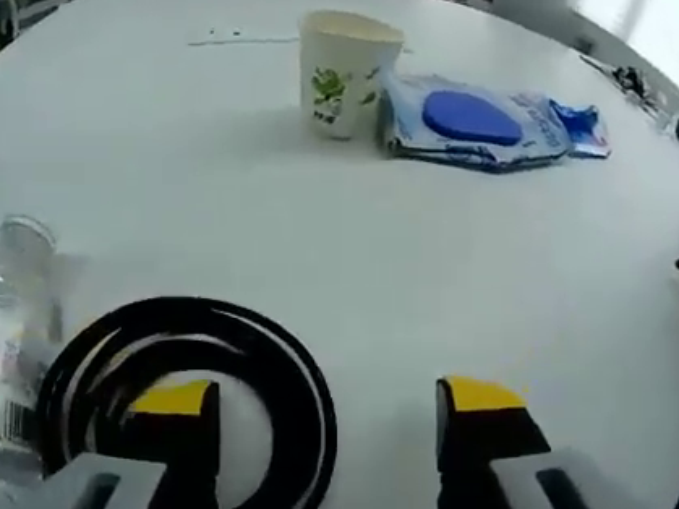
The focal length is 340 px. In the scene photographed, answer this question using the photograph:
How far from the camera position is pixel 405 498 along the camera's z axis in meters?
0.11

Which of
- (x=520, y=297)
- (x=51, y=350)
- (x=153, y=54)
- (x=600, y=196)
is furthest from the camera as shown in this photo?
(x=153, y=54)

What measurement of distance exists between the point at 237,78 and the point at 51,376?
281mm

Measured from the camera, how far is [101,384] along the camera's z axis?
0.363 ft

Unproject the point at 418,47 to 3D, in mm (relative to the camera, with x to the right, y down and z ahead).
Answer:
(115, -290, 411)

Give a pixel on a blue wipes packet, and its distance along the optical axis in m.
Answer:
[482,124], 0.273 m

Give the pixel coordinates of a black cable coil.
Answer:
(302,427)

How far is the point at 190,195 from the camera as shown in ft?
0.61

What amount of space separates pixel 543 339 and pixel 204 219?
20.3 cm

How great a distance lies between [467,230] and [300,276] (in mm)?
110

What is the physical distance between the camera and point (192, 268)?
6.24 inches

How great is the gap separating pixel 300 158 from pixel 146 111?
0.14 m

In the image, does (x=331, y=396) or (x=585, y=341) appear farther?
(x=585, y=341)

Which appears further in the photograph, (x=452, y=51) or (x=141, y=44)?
(x=452, y=51)

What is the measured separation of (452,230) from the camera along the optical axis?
20.4cm

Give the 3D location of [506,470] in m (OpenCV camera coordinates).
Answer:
(0.038, 0.049, 0.059)

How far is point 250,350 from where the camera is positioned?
135 mm

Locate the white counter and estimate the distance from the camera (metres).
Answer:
[204, 171], 0.199 metres

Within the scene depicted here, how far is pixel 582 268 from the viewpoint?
0.21 meters

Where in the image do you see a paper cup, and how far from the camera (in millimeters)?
(347, 75), 192 millimeters

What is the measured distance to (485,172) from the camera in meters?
0.25
